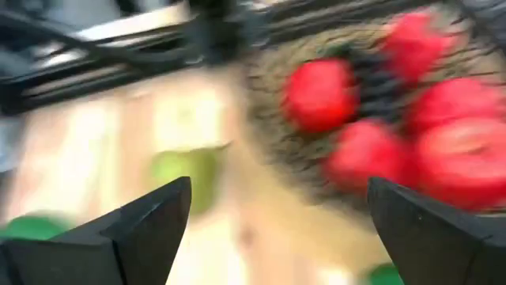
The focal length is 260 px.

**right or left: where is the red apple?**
right

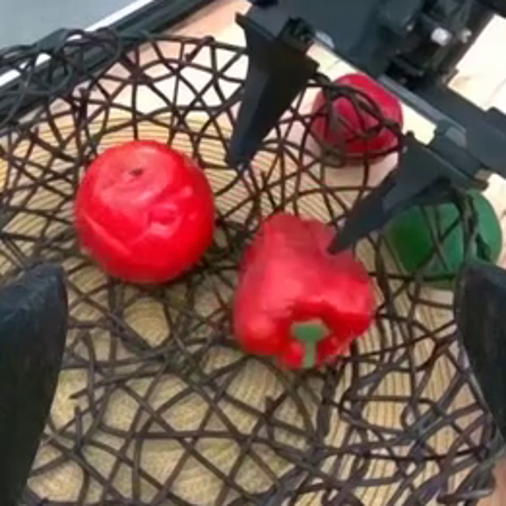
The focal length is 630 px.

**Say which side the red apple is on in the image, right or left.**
left

